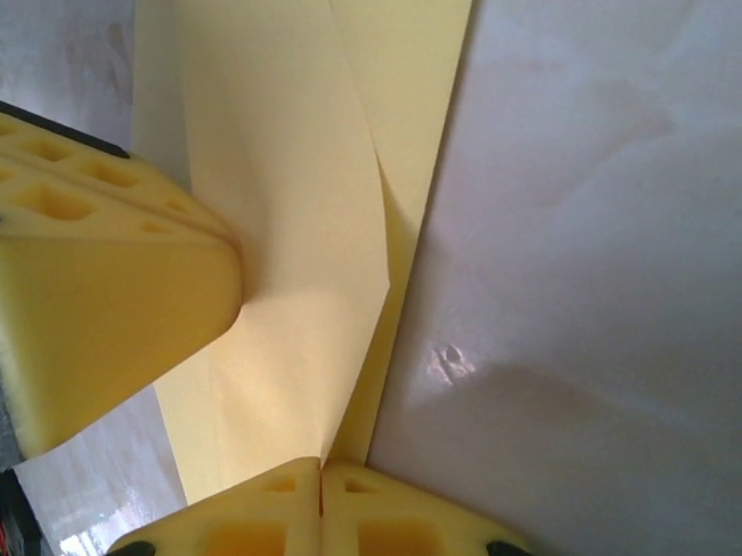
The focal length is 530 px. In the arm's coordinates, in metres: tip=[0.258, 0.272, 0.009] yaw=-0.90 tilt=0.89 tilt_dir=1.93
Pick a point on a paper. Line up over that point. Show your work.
Paper: at (290, 229)
Spot straight below the gripper: (334, 479)
Offset right in the picture: about -0.010 m
Offset up in the picture: about 0.045 m
Picture right, in the arm's axes = (cos(yaw), sin(yaw)) = (cos(-0.90), sin(-0.90)) = (0.622, -0.783)
Picture up, in the arm's axes = (-sin(yaw), cos(yaw)) = (0.783, 0.622)
Move = offset right * picture right + offset up * picture up = -0.010 * (0.622, -0.783) + 0.045 * (0.783, 0.622) = (0.029, 0.036) m
Target = tip + move = (0.258, 0.272) + (0.029, 0.036) = (0.287, 0.308) m
Distance to move = sqrt(0.029^2 + 0.036^2) = 0.046 m
Lined up to begin with (within 0.02 m)? 0.046 >= 0.02, so no
